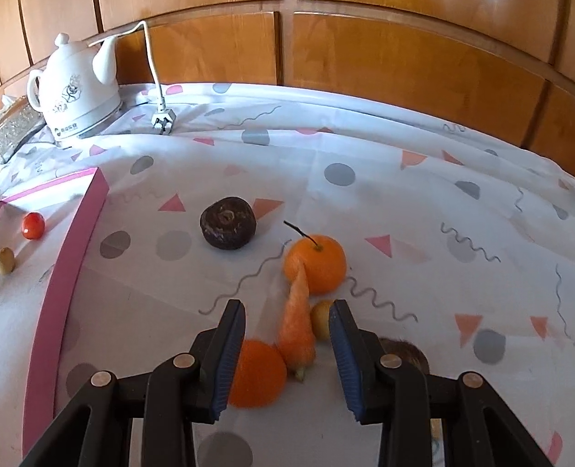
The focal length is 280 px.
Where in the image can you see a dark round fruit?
(228, 223)

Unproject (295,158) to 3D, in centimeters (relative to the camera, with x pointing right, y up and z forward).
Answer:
(0.8, 7.5, 27.5)

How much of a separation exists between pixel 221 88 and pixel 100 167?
0.209 meters

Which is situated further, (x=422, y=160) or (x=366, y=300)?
(x=422, y=160)

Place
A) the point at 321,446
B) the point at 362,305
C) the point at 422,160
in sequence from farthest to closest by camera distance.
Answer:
the point at 422,160
the point at 362,305
the point at 321,446

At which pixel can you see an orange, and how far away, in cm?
(258, 373), 12.3 cm

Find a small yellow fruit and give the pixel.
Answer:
(321, 318)

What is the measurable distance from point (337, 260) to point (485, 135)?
0.319 meters

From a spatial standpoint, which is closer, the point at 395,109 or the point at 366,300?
the point at 366,300

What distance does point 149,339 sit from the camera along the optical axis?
0.157m

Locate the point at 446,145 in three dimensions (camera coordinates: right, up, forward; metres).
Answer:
(0.196, 0.108, 0.298)

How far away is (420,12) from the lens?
0.235 meters

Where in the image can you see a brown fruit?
(403, 355)

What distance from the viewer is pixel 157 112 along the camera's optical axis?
1.060 feet

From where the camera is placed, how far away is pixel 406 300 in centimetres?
18.1

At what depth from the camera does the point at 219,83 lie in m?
0.378

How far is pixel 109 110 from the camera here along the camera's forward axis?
1.221 feet

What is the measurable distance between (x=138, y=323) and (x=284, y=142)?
213 mm

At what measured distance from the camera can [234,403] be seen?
0.400ft

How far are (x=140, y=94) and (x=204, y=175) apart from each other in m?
0.296

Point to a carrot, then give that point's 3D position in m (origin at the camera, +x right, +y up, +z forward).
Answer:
[298, 325], at (0.006, -0.050, 0.148)

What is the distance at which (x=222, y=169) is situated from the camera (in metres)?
0.270
